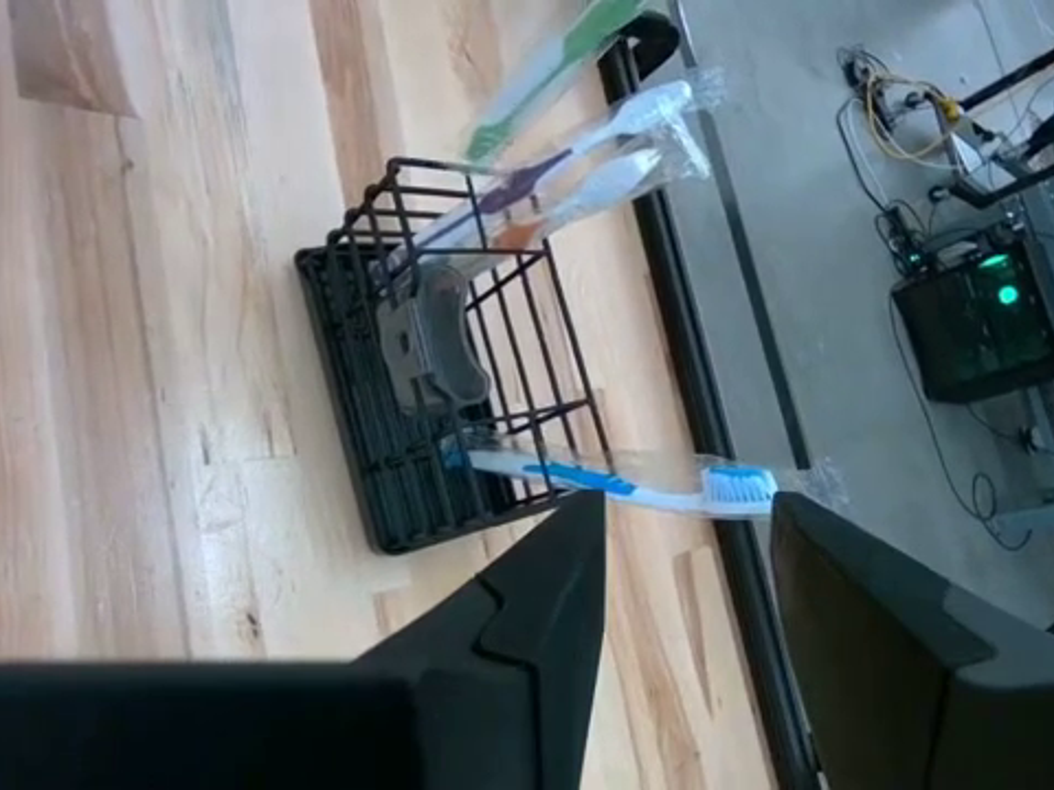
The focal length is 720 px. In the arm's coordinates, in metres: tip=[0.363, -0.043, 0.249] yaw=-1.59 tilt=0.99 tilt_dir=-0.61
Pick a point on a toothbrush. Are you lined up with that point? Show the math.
Toothbrush: at (741, 486)
Spot straight below the gripper: (235, 637)
Gap right in the picture ≈ 0.114 m
Gap up in the picture ≈ 0.046 m
Picture right, in the arm's axes = (cos(yaw), sin(yaw)) = (cos(-1.59), sin(-1.59)) = (-0.019, -1.000)
Picture up, in the arm's axes = (-sin(yaw), cos(yaw)) = (1.000, -0.019)
Move = gap right × picture right + gap up × picture up = 0.114 × (-0.019, -1.000) + 0.046 × (1.000, -0.019) = (0.044, -0.115) m
New position = tip + move = (0.363, -0.043) + (0.044, -0.115) = (0.407, -0.158) m
Length of the move = √(0.044² + (-0.115)²) = 0.123 m
Lined up (within 0.02 m)? 0.123 ≥ 0.02, so no
